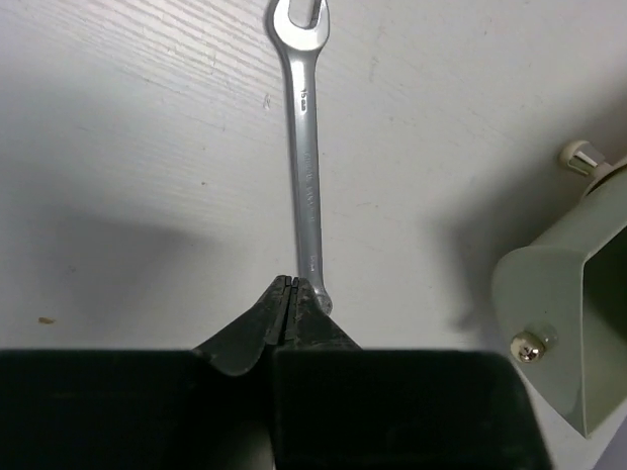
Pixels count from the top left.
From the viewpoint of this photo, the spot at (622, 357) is 35.5 cm away.
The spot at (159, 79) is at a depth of 17.4 cm.
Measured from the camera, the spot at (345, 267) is 26.4 cm away.
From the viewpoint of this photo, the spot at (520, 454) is 2.9 cm away.
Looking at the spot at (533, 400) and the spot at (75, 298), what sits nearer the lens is the spot at (75, 298).
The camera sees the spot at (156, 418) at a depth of 3.1 cm.
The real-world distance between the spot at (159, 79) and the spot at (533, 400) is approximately 52.5 cm.
